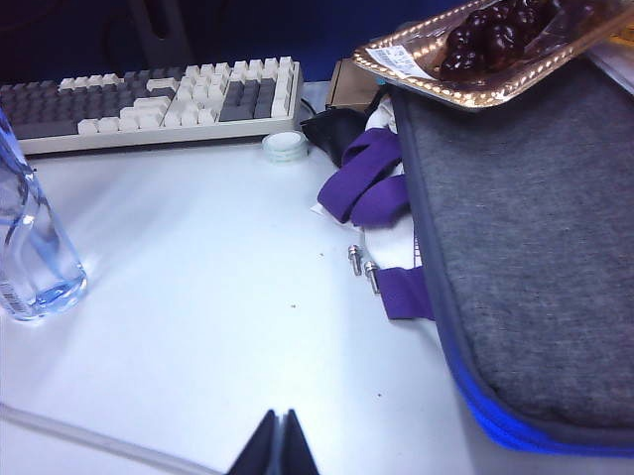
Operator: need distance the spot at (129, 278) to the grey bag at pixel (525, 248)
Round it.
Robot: 27 centimeters
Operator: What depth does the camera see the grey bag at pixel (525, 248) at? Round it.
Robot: 22 centimeters
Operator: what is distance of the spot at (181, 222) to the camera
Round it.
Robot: 40 centimeters
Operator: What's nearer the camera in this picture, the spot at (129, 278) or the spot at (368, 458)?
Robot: the spot at (368, 458)
